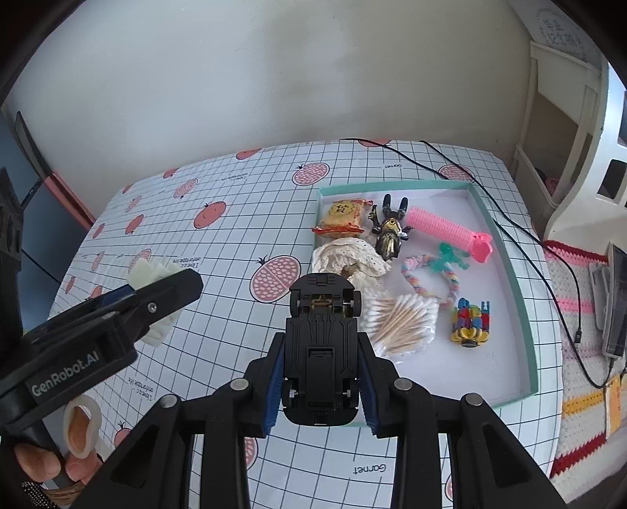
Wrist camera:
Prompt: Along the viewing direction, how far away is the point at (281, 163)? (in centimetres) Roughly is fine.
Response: Roughly 45 cm.

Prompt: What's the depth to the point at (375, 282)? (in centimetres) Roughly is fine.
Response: Roughly 24 cm.

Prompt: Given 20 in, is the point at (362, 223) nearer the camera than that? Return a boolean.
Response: True

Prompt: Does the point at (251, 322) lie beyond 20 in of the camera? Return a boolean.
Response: False

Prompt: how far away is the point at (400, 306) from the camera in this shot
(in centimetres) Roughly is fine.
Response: Roughly 21 cm.

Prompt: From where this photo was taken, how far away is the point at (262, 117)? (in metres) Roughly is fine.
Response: Roughly 0.50 m.

